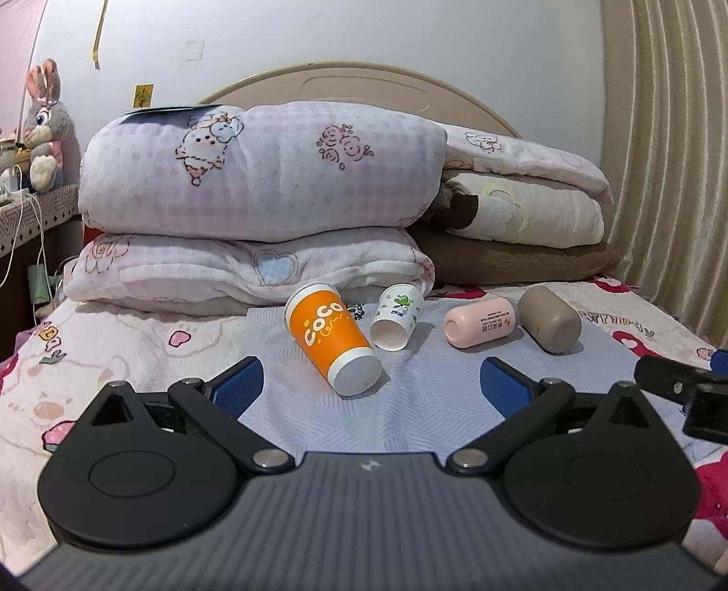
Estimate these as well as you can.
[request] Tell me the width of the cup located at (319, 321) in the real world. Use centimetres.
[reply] Maybe 7 centimetres.
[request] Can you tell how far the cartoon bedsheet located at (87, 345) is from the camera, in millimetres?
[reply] Depth: 349 millimetres.
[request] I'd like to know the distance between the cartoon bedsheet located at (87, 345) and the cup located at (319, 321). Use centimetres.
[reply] My estimate is 34 centimetres.
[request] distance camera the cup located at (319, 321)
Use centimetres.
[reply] The cup located at (319, 321) sits about 38 centimetres away.
